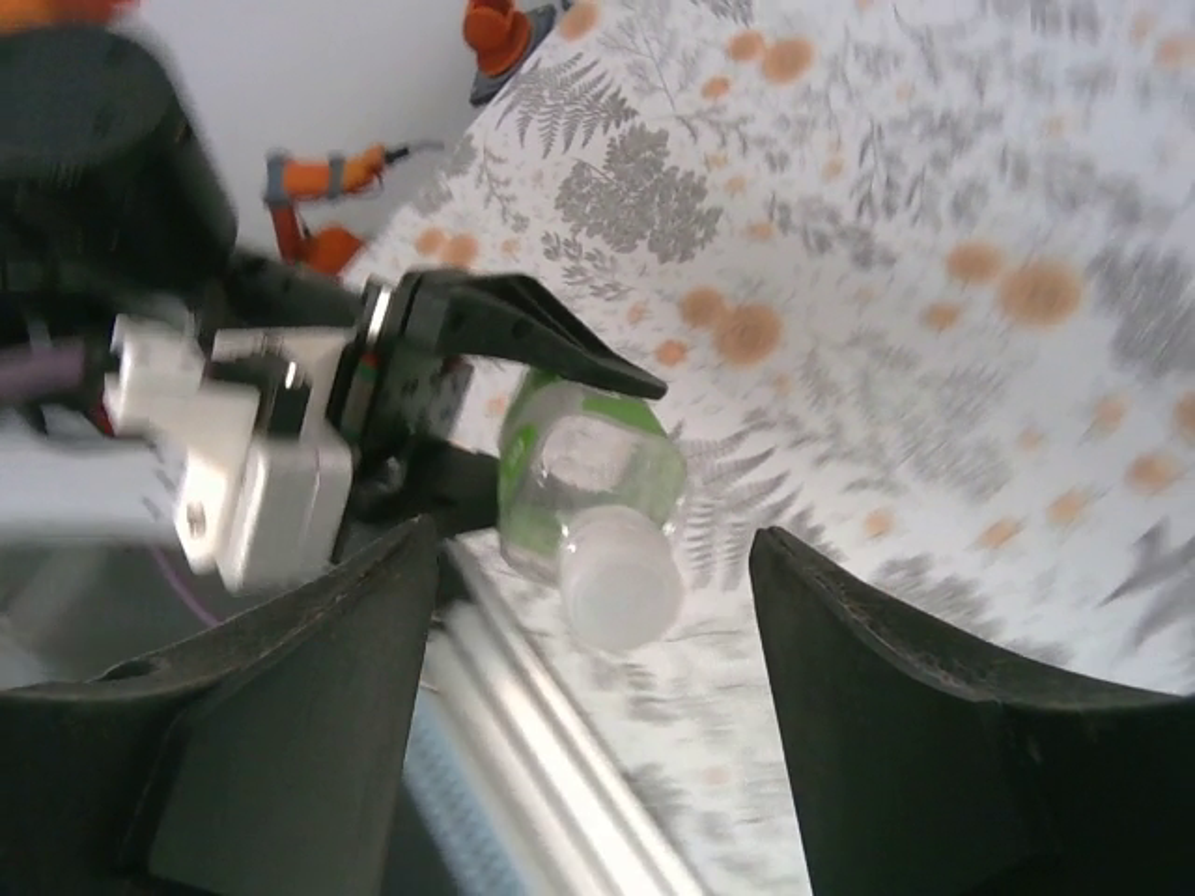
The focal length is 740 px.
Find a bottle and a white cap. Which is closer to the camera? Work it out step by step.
Bottle: at (590, 471), depth ≈ 23.0 cm
White cap: at (620, 579), depth ≈ 19.0 cm
Comparison: 19.0 < 23.0
Closer: white cap
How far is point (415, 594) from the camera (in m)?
0.132
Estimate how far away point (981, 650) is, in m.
0.084
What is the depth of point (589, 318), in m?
0.562
